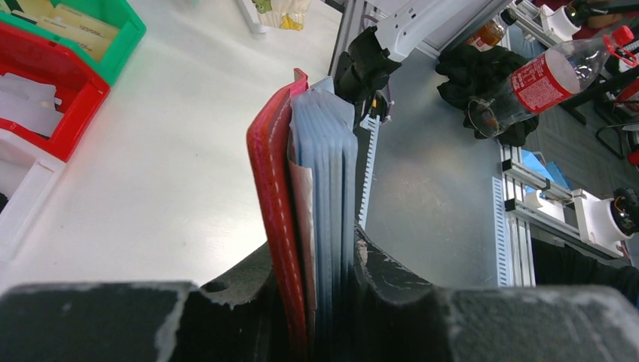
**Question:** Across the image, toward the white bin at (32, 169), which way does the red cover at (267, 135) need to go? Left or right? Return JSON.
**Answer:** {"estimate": "left"}

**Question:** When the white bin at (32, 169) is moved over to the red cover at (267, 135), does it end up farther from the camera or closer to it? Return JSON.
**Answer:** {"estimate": "closer"}

